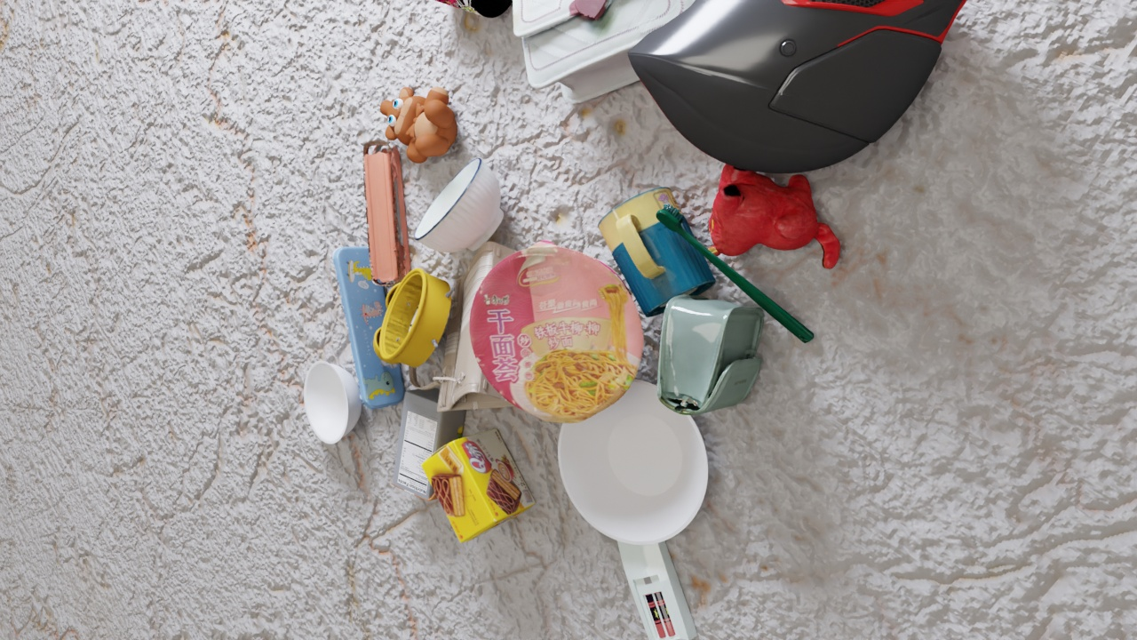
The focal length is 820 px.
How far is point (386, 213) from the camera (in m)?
1.008
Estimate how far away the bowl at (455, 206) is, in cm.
93.4
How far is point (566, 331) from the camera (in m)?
0.792
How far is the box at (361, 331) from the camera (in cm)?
104.8
